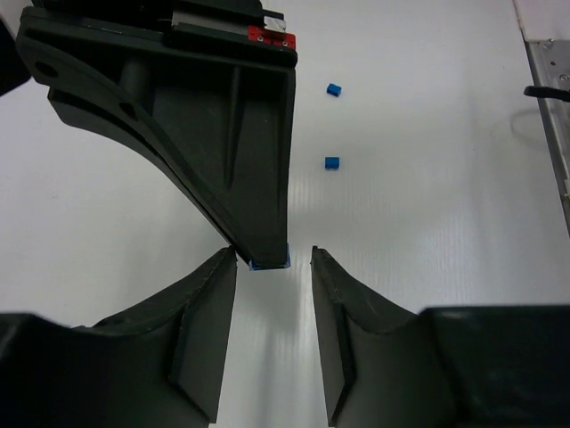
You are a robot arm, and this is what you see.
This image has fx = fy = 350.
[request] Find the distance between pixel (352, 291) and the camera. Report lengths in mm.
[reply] 96mm
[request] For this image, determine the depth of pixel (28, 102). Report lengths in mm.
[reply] 437mm
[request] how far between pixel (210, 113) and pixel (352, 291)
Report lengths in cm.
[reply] 8.7cm
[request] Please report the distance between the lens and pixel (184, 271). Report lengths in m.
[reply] 0.348m
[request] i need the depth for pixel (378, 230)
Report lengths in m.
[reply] 0.360m
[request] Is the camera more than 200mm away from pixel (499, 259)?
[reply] Yep
